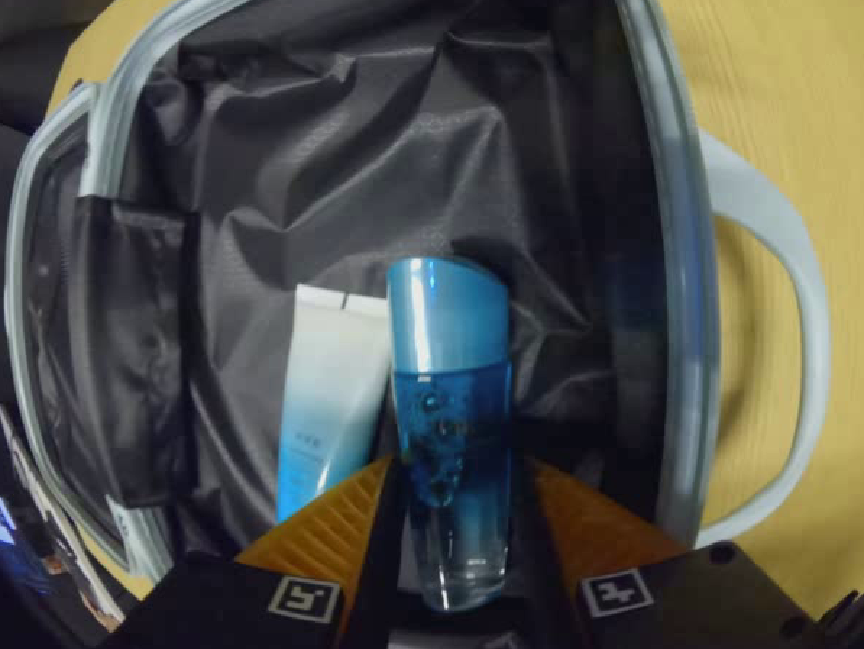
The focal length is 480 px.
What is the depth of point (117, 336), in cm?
19.9
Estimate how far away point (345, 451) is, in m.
0.18
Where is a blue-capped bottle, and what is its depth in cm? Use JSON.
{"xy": [450, 346], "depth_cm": 13.6}
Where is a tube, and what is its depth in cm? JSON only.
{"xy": [355, 317], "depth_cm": 18.9}
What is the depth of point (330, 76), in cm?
19.5
